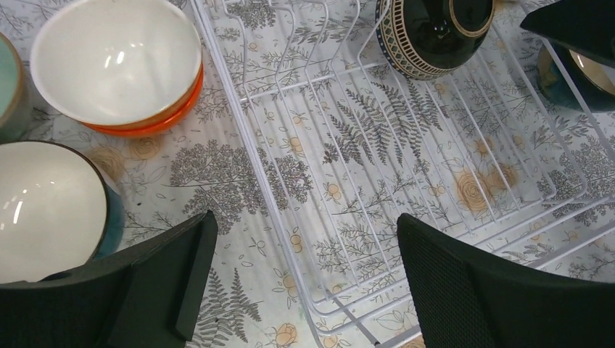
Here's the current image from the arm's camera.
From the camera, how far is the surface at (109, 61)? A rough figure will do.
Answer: 0.26 m
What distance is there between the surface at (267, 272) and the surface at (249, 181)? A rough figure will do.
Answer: 0.08 m
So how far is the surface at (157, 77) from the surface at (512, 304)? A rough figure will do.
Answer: 0.30 m
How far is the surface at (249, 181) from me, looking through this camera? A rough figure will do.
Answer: 0.29 m
